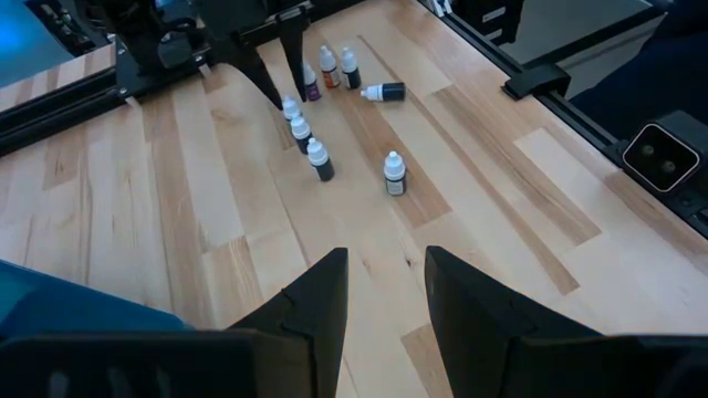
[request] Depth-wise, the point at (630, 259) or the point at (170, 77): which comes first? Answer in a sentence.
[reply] Of the point at (170, 77) and the point at (630, 259), the one nearer the lens is the point at (630, 259).
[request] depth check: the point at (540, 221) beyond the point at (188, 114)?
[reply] no
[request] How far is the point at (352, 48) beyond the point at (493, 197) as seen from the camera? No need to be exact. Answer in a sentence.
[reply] Taking the point at (493, 197) as the reference, the point at (352, 48) is farther away by 158 millimeters.
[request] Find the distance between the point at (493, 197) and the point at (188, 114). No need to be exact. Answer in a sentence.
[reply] The Euclidean distance from the point at (493, 197) to the point at (188, 114) measures 377 millimeters.
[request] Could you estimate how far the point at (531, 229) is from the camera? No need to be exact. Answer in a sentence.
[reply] In this image, the depth of the point at (531, 229) is roughly 287 millimeters.
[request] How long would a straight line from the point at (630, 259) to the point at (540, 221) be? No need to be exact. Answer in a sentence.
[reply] The distance from the point at (630, 259) to the point at (540, 221) is 65 millimeters.
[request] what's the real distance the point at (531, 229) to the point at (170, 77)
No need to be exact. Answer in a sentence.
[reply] The straight-line distance between the point at (531, 229) and the point at (170, 77) is 473 millimeters.
